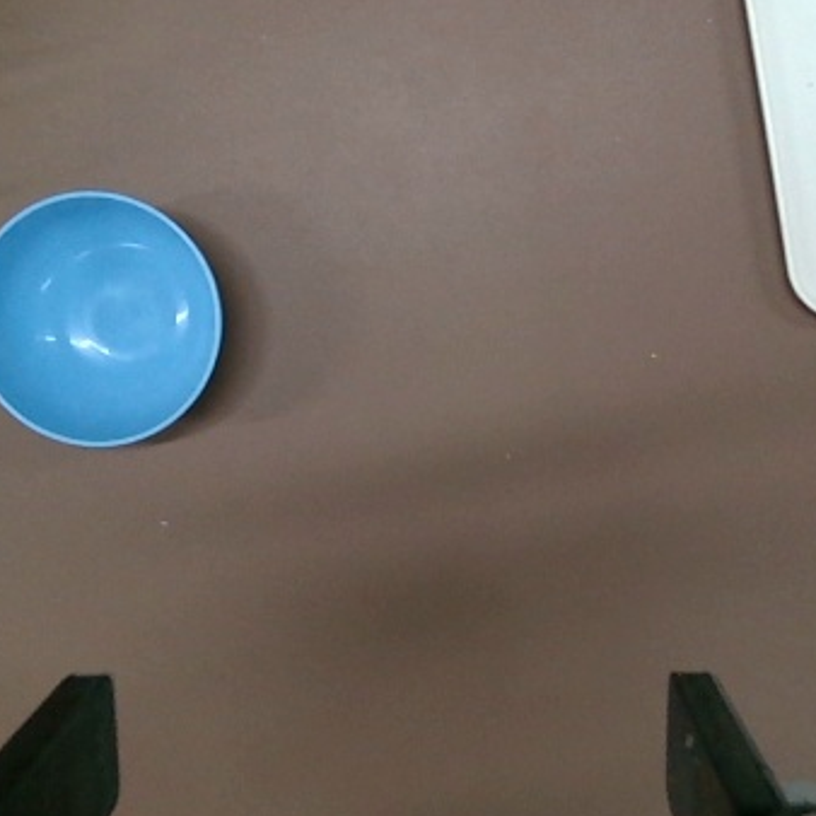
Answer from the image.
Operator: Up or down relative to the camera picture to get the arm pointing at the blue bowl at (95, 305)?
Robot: Up, toward the blue bowl.
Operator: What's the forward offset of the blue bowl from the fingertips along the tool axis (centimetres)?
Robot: About 36.4cm.
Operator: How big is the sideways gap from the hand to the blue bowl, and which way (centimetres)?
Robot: Probably 19.2cm to the left.
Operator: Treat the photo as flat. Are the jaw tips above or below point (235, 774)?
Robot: In the photo, the jaw tips are above point (235, 774).
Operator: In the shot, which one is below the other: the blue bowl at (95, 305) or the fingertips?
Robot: In the shot, the fingertips are below the blue bowl at (95, 305).
